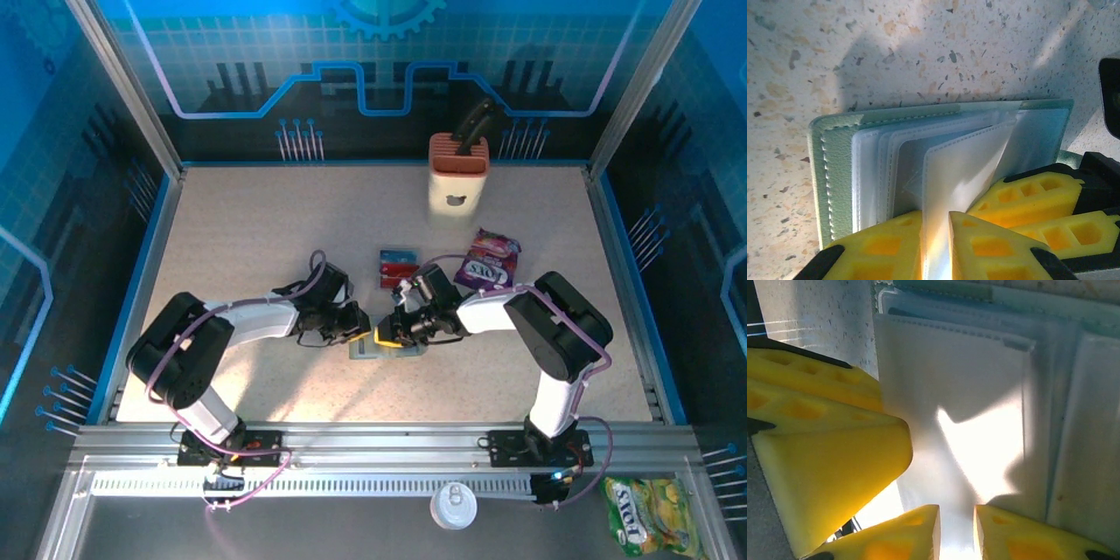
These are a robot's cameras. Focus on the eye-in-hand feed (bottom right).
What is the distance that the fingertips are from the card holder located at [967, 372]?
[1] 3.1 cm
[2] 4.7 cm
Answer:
2
